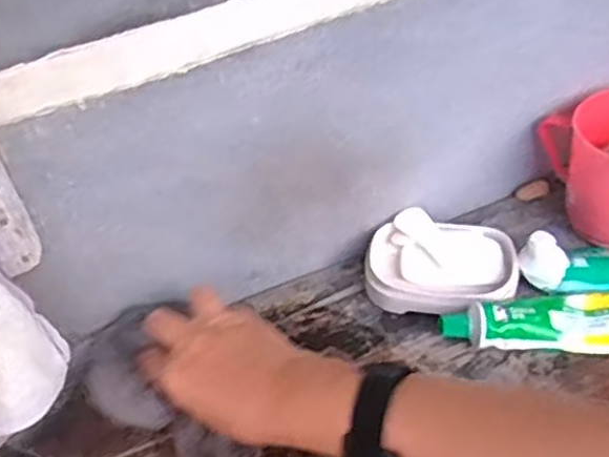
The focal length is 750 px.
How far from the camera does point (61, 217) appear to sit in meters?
0.491

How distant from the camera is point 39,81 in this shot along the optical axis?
0.427 m

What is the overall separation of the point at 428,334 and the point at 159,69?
281 millimetres

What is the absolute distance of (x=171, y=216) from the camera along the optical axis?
1.753ft

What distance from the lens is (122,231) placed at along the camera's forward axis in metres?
0.526

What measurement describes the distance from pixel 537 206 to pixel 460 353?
168mm

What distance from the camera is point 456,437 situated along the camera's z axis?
37.4 cm

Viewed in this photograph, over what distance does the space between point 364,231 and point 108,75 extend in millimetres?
260

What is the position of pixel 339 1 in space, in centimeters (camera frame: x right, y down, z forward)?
(2.1, -13.7, 47.2)

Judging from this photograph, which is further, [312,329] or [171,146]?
[312,329]

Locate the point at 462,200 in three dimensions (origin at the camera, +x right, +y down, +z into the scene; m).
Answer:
(0.136, -0.023, 0.652)

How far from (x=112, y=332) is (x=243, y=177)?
16.4cm

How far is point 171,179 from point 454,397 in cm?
24.1

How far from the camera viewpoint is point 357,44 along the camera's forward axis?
1.638ft

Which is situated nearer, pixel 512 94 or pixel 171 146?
pixel 171 146

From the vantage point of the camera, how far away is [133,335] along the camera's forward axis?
1.880 ft

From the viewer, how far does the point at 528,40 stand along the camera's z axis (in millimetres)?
567

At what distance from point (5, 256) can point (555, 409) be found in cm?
32.5

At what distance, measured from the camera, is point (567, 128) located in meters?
0.604

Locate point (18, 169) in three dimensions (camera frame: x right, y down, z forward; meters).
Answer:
(-0.171, -0.034, 0.454)
